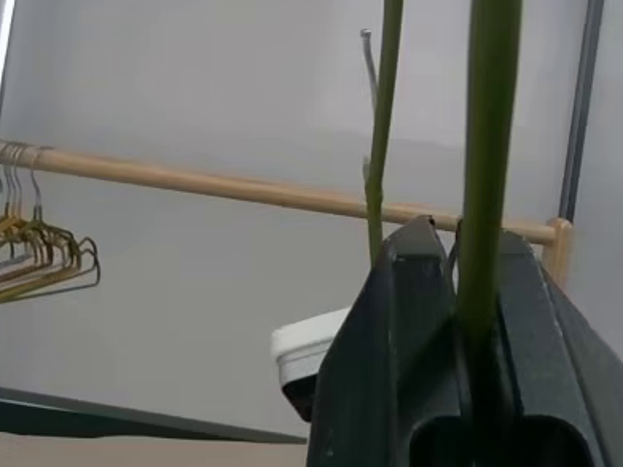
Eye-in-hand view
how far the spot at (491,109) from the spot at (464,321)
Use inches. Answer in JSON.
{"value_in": 0.9}

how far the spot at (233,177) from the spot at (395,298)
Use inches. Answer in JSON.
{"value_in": 28.9}

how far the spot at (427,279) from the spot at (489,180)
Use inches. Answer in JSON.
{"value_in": 0.6}

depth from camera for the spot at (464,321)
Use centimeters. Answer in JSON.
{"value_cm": 6.8}

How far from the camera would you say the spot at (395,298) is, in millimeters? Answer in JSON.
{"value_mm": 71}

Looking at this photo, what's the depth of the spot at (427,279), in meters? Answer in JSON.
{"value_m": 0.073}

